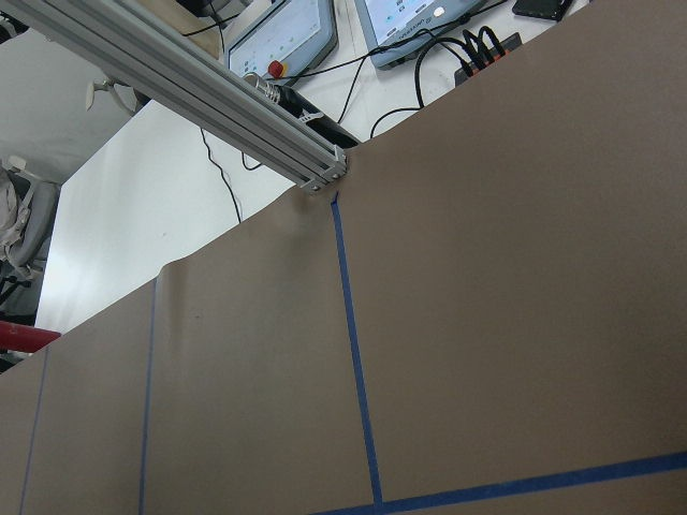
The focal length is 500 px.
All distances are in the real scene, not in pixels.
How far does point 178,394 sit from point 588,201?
0.579 metres

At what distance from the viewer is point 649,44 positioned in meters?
0.425

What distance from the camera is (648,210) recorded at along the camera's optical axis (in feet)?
1.267

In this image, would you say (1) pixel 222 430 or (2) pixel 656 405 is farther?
(1) pixel 222 430

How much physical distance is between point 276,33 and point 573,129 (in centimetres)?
72.2

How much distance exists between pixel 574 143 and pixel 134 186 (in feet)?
3.679

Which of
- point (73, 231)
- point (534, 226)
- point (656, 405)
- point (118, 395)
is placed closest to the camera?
point (656, 405)

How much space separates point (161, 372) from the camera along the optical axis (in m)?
0.749

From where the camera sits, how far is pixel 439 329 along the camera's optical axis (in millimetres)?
471

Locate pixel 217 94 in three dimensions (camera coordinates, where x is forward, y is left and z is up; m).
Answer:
(0.485, 0.124, 0.157)

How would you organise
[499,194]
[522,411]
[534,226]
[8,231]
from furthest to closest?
[8,231], [499,194], [534,226], [522,411]

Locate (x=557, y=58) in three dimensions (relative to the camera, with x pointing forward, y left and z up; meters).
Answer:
(0.479, -0.205, 0.191)

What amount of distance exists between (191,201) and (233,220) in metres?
0.180

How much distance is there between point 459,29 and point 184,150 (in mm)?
710

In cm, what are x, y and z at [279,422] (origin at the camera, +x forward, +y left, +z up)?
(56.6, 7.4, -19.0)

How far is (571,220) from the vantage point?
0.423 m

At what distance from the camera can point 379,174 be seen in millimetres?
583

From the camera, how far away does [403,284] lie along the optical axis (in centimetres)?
51.4

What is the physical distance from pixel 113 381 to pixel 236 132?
1.753ft

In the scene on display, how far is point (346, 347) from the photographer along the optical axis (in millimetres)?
537

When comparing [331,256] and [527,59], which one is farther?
[331,256]

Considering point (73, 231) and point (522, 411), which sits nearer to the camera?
point (522, 411)

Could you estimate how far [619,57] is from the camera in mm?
439
